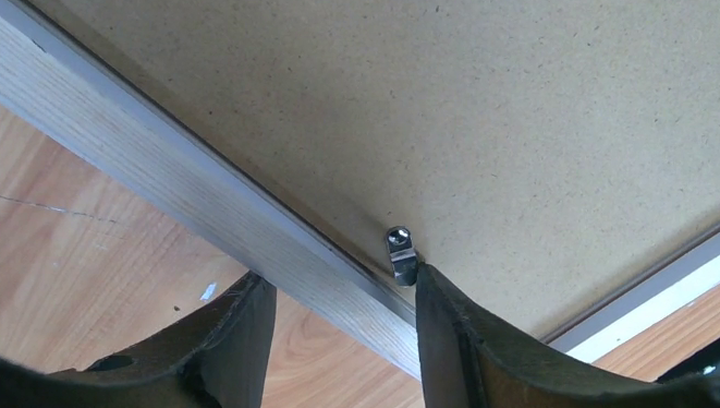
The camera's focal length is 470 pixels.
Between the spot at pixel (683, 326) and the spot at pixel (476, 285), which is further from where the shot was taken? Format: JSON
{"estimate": "spot at pixel (683, 326)"}
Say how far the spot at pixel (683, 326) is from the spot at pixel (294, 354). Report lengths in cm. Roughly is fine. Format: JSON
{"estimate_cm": 18}
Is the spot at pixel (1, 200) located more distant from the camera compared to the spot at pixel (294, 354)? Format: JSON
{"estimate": false}
